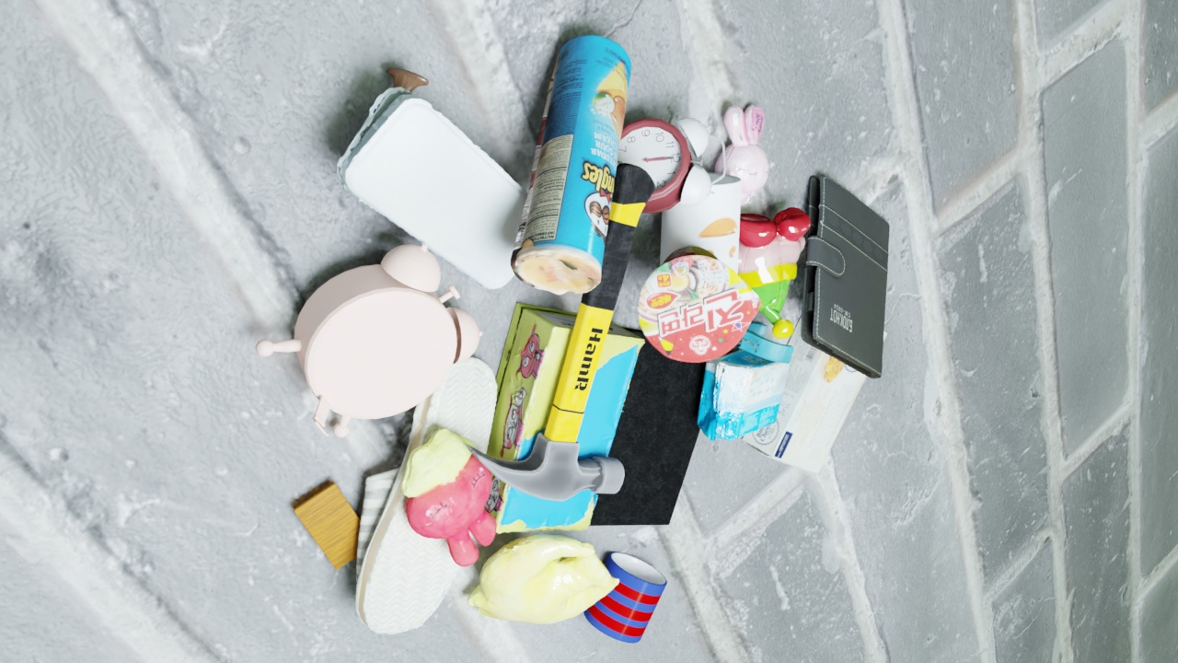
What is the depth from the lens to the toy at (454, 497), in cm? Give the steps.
Edge pixels: (454, 433), (455, 563)
True span parallel to the image plane ≈ 12.0 cm
Span in pixels = sqrt((455 - 454)^2 + (563 - 433)^2) = 130 px
Focal length ≈ 840 px
Distance = focal length * true span / span in pixels = 840 * 12.0 / 130 = 77.5 cm
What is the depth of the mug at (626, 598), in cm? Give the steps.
Edge pixels: (641, 559), (606, 635)
True span parallel to the image plane ≈ 10.0 cm
Span in pixels = sqrt((641 - 606)^2 + (635 - 559)^2) = 84 px
Distance = focal length * true span / span in pixels = 840 * 10.0 / 84 = 100.0 cm
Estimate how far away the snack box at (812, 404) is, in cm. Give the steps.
Edge pixels: (830, 355), (779, 461)
True span parallel to the image plane ≈ 15.0 cm
Span in pixels = sqrt((830 - 779)^2 + (461 - 355)^2) = 118 px
Distance = focal length * true span / span in pixels = 840 * 15.0 / 118 = 106.8 cm
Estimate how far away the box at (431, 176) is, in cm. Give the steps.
Edge pixels: (343, 154), (514, 277)
True span parallel to the image plane ≈ 17.8 cm
Span in pixels = sqrt((514 - 343)^2 + (277 - 154)^2) = 211 px
Distance = focal length * true span / span in pixels = 840 * 17.8 / 211 = 70.9 cm
